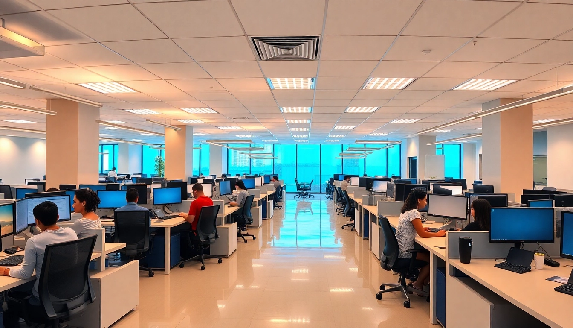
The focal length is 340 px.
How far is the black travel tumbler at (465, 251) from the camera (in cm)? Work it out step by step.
Opposite edges: (465, 236), (465, 263)
True size ≈ 22.2 cm
Size in pixels = 263 - 236 = 27 px
Distance = focal length · true size / size in pixels = 340 · 22.2 / 27 = 279.6 cm
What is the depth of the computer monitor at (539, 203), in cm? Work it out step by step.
Opposite edges: (527, 203), (553, 203)
True size ≈ 32.8 cm
Size in pixels = 553 - 527 = 26 px
Distance = focal length · true size / size in pixels = 340 · 32.8 / 26 = 428.9 cm
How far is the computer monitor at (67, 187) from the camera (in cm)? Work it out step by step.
Opposite edges: (59, 187), (76, 187)
True size ≈ 35.8 cm
Size in pixels = 76 - 59 = 17 px
Distance = focal length · true size / size in pixels = 340 · 35.8 / 17 = 716.0 cm
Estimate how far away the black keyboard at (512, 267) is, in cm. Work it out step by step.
Opposite edges: (495, 264), (530, 270)
True size ≈ 27.8 cm
Size in pixels = √((530 - 495)² + (270 - 264)²) = 36 px
Distance = focal length · true size / size in pixels = 340 · 27.8 / 36 = 262.6 cm
